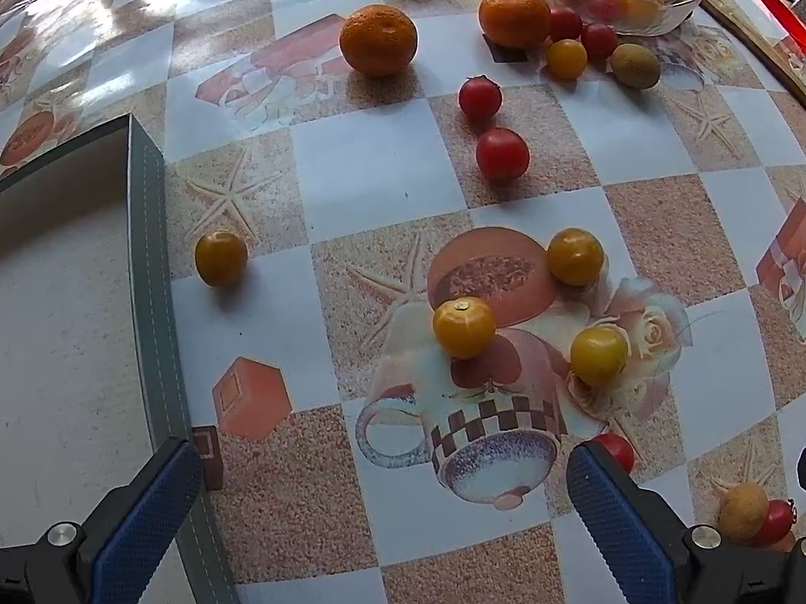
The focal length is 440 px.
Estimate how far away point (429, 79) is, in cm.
19.3
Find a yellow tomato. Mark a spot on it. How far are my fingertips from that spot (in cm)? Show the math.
Where the fingertips would meet: pixel (380, 429), depth ≈ 13.1 cm
Yellow tomato: pixel (462, 324), depth ≈ 14.4 cm
Forward = object depth - fingertip depth = 14.4 - 13.1 = 1.3 cm
Right of the fingertips ≈ 2.7 cm
Down from the fingertips ≈ -3.1 cm
Straight-line distance = √(forward² + right² + down²) = √(1.3² + 2.7² + (-3.1)²) = 4.3 cm
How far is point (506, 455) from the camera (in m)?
0.15
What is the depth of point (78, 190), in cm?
17.9
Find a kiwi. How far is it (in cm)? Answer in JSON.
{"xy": [636, 67], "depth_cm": 17.2}
